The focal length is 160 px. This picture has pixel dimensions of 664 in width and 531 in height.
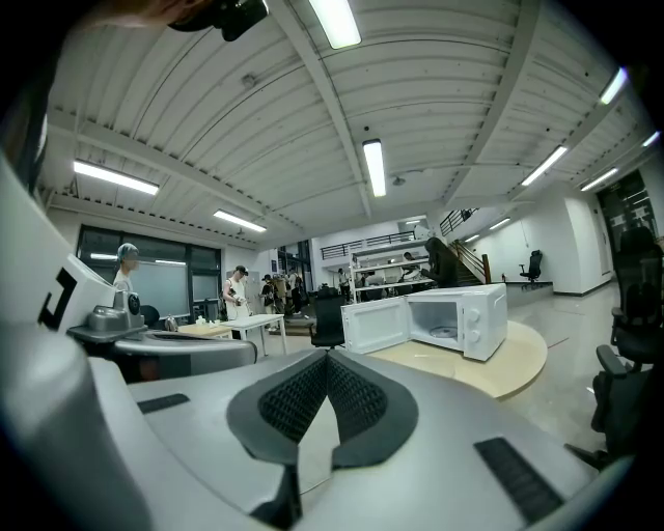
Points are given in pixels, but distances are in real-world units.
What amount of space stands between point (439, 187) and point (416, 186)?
583 millimetres

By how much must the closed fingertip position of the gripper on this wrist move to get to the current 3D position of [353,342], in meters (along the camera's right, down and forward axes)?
(0.125, 0.282, 0.598)

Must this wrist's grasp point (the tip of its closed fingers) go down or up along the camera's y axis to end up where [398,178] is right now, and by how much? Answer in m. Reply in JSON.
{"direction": "up", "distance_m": 1.445}

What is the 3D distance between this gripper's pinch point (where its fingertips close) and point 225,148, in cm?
243.2

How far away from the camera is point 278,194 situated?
2.670 m

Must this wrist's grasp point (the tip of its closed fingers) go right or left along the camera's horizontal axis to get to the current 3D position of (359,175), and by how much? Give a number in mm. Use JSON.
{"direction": "right", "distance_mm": 473}

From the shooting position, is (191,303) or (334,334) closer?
(334,334)

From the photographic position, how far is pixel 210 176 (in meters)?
1.804

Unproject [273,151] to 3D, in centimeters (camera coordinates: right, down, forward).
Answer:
(-71.7, -157.1, 168.6)

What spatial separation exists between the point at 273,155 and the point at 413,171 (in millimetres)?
2099

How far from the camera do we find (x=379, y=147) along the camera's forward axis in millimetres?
1402

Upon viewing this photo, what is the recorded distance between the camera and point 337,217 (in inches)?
155.59

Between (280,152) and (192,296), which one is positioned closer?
(280,152)

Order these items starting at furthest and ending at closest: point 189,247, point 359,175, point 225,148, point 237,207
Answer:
point 189,247, point 237,207, point 359,175, point 225,148

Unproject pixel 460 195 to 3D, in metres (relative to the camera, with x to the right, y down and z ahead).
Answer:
(3.182, -1.863, 2.908)

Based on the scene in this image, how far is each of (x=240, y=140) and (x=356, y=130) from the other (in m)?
1.396

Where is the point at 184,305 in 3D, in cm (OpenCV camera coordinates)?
(-361.4, 82.7, 306.3)

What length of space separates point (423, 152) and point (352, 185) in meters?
1.296

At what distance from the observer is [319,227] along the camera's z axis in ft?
14.049

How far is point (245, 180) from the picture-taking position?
212.6 centimetres

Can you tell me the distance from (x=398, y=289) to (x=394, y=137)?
315.1 cm

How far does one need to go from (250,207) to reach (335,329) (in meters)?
2.615

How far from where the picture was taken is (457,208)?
10.075 ft

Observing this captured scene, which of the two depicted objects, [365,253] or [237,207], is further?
[365,253]

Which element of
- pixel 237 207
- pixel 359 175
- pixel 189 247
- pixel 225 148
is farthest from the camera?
pixel 189 247

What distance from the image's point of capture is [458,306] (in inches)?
20.24

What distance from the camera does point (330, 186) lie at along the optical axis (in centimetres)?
263.0
